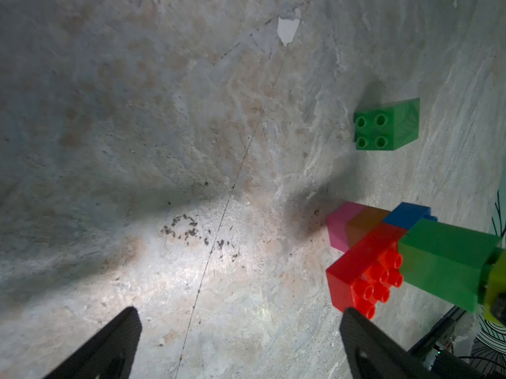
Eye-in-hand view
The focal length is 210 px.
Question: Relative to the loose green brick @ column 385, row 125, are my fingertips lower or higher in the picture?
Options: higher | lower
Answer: lower

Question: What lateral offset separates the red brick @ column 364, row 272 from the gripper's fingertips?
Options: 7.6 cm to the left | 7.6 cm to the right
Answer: 7.6 cm to the right

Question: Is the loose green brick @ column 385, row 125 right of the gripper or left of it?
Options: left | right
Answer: right

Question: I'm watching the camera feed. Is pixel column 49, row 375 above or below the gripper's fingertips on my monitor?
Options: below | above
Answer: below

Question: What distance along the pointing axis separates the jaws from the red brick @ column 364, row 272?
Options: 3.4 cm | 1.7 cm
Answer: 3.4 cm

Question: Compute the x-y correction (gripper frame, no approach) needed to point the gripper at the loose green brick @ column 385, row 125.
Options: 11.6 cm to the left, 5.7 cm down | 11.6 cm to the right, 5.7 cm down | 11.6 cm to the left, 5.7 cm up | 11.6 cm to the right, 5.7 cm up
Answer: 11.6 cm to the right, 5.7 cm up

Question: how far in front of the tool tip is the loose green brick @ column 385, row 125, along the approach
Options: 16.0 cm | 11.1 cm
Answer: 11.1 cm

